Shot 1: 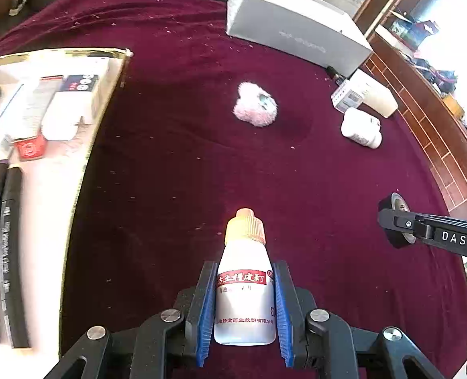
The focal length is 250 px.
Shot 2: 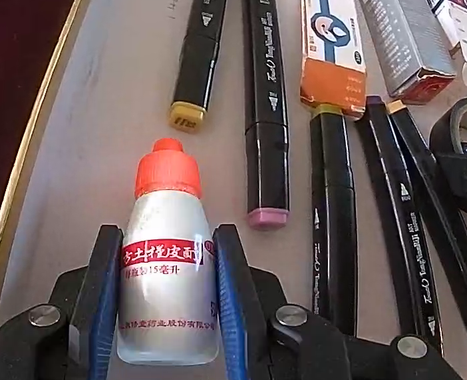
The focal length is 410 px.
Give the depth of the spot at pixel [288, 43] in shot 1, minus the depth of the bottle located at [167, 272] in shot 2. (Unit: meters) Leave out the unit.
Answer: 0.301
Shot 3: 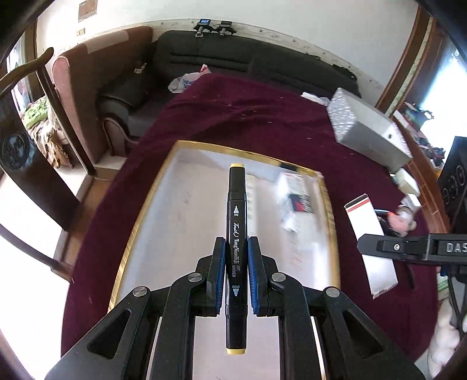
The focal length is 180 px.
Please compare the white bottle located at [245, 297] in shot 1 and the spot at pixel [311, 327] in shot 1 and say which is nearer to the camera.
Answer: spot at pixel [311, 327] in shot 1
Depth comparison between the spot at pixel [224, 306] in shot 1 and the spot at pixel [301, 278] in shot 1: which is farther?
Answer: spot at pixel [301, 278] in shot 1
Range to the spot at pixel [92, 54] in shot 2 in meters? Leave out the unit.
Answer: 0.144
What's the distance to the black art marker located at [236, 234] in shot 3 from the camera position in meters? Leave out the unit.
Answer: 0.111
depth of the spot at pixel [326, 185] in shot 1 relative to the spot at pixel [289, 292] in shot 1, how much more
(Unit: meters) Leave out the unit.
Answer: 0.171
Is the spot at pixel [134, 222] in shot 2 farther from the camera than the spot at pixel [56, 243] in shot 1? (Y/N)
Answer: N.
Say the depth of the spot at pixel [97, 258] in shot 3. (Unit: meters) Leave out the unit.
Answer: 0.159
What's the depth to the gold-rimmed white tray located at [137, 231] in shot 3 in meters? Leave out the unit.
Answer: 0.158
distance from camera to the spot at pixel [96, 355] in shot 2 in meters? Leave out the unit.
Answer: 0.074
